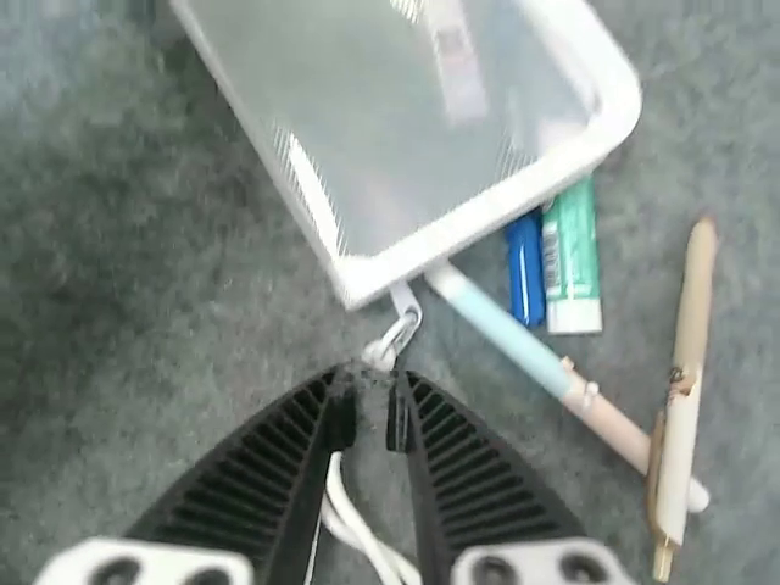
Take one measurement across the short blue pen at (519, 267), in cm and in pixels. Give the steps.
True size ≈ 1.2 cm
Edges: (508, 268), (541, 266)
Size in pixels = √((541 − 508)² + (268 − 266)²) = 33 px
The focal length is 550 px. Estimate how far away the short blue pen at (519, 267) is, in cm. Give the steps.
Distance = focal length × true size / size in pixels = 550 × 1.2 / 33 = 20.0 cm
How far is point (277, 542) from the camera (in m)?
0.082
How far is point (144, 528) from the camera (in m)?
0.081
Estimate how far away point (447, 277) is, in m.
0.205
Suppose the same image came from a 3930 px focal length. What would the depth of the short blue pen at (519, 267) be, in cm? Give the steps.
Distance = focal length × true size / size in pixels = 3930 × 1.2 / 33 = 142.9 cm
